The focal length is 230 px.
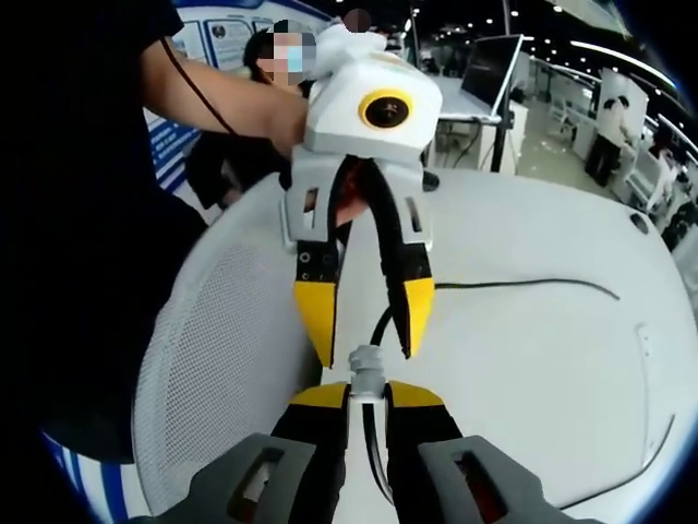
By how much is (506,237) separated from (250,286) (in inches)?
16.17

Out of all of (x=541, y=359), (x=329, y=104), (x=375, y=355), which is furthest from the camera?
(x=541, y=359)

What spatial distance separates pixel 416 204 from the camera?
0.136 m

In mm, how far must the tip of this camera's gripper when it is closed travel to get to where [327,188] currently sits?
112

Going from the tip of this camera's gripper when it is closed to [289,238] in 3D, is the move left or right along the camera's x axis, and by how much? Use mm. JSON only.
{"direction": "left", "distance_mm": 42}

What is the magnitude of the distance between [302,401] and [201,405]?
17.7 cm

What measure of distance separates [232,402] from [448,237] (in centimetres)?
38.9

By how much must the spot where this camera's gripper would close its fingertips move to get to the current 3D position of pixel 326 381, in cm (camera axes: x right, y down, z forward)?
(-4.3, 6.8, 12.4)

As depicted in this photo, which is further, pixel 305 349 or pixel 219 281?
pixel 305 349

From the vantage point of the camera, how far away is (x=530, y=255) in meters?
0.317

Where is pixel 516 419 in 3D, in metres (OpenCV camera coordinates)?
(0.183, 0.173, 0.181)

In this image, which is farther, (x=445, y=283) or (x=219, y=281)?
(x=445, y=283)

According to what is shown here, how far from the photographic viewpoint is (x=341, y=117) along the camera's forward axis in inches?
3.74

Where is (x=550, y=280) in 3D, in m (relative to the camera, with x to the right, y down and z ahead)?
(0.311, 0.013, 0.282)

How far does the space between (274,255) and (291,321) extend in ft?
0.290

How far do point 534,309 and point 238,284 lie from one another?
0.397 metres

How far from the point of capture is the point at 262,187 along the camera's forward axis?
26.3 centimetres

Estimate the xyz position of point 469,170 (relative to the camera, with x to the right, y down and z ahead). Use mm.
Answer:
(275, -252, 491)

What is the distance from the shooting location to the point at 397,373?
0.246 metres

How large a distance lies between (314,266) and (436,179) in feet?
1.357

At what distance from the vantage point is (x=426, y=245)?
0.439ft

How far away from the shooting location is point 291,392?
9.98 inches

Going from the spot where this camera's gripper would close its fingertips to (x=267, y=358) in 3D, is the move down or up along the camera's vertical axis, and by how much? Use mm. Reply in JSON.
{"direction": "down", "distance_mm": 42}

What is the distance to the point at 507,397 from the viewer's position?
201 mm

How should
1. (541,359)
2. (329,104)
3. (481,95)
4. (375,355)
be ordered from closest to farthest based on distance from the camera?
(329,104), (375,355), (541,359), (481,95)

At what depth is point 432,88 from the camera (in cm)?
8.3
